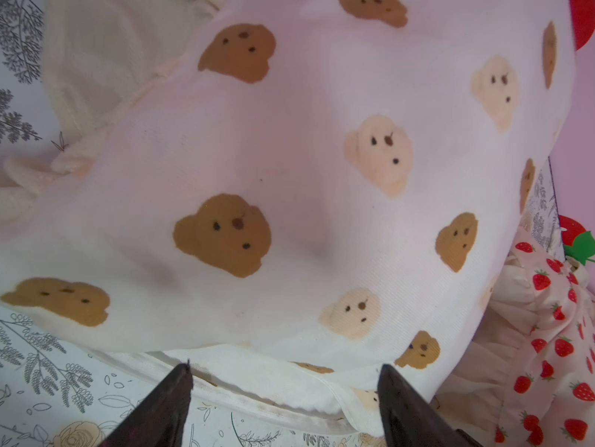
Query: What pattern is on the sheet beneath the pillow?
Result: Gray leafy plant line drawings
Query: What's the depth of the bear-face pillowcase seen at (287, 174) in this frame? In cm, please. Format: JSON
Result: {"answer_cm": 11}
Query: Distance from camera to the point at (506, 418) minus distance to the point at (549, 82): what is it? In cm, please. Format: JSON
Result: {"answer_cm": 9}
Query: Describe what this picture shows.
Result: A pale pink pillow printed with brown and beige animal faces lies on a white leaf-patterned sheet, with strawberry-print ruffled fabric beside it and dark gripper fingers at the bottom edge.
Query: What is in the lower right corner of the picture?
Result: It is ruffled, pale fabric printed with red strawberries.
